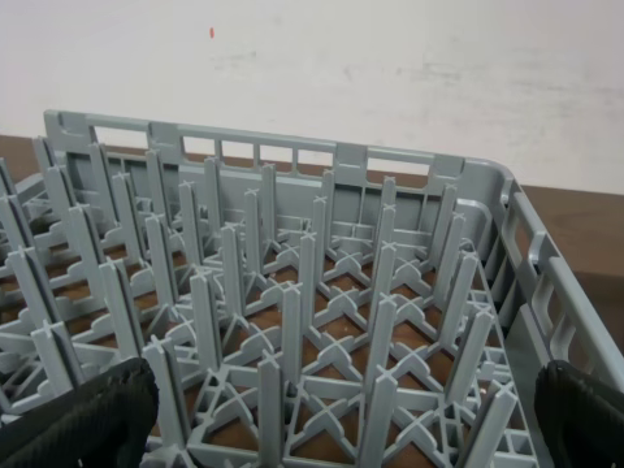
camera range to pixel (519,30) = 49.4 cm
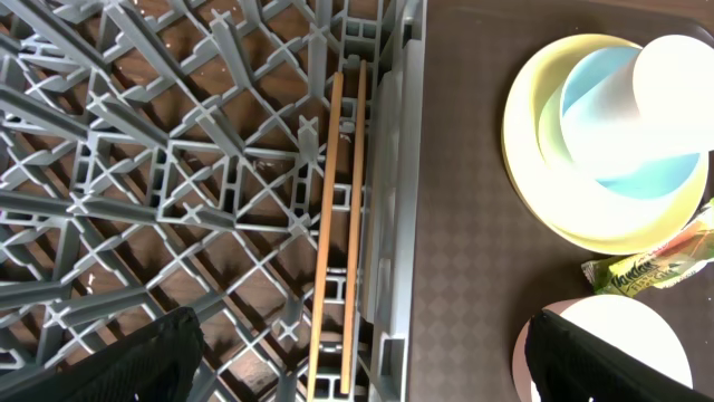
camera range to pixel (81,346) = 24.2 cm
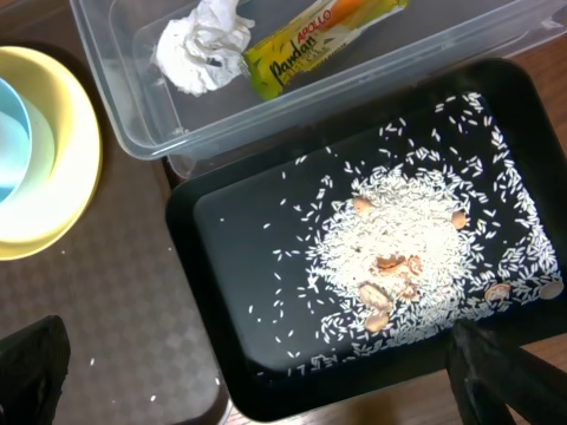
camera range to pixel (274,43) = 29.4 cm
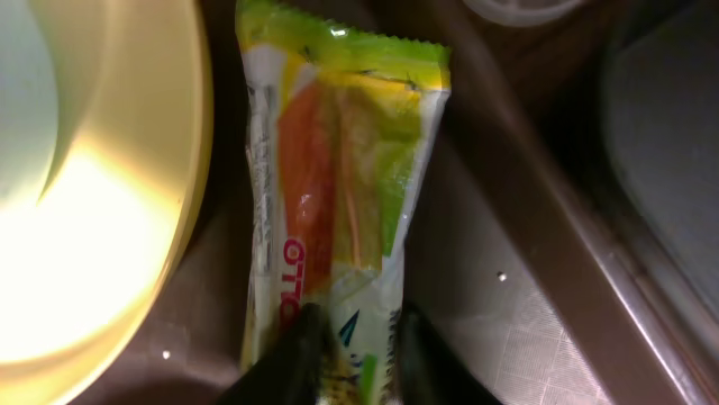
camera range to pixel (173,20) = 9.5 cm
